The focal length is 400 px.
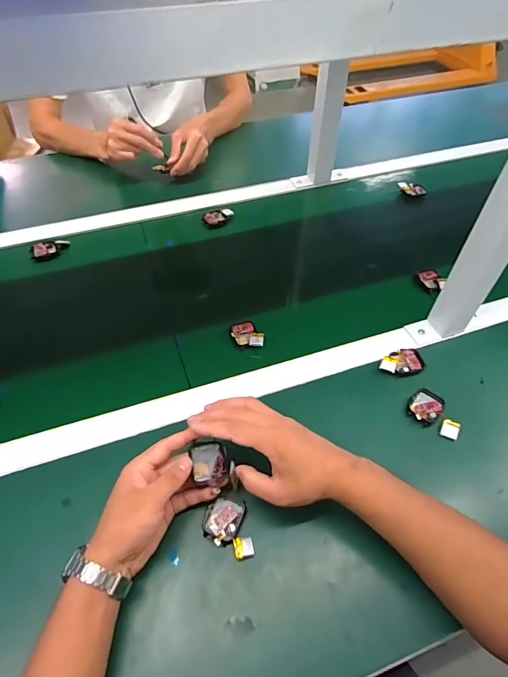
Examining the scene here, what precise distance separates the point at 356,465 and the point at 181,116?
96.4cm

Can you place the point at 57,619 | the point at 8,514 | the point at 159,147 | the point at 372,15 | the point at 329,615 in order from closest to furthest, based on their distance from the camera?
the point at 372,15 → the point at 57,619 → the point at 329,615 → the point at 8,514 → the point at 159,147

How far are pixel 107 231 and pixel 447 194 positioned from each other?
646mm

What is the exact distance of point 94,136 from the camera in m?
0.843

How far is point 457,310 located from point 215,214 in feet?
1.472

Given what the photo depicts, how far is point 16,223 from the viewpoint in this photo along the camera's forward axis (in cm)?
87.6

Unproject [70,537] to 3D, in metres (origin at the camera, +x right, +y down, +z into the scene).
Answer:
(-0.196, 0.214, 0.433)

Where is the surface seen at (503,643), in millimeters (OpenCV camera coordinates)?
(207, 254, 336)

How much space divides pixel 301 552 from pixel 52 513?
0.272 m

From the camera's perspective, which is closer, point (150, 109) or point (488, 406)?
point (488, 406)

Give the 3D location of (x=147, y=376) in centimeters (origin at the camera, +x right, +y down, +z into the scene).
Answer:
(-22.4, 7.9, 84.6)

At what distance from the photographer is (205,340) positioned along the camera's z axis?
0.583m

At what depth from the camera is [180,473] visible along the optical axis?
0.400 metres

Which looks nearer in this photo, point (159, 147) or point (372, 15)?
point (372, 15)

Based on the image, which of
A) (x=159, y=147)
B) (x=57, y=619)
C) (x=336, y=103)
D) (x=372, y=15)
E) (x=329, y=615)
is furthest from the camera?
(x=159, y=147)

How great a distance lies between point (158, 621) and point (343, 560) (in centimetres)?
18.8

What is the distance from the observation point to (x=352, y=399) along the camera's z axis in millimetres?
520

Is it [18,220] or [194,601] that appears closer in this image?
[194,601]

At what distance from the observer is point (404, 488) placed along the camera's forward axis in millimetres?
380

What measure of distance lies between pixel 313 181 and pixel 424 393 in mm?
506

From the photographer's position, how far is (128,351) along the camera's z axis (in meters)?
0.836

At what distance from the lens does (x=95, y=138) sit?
2.764ft

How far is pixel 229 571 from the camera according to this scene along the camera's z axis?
402 millimetres
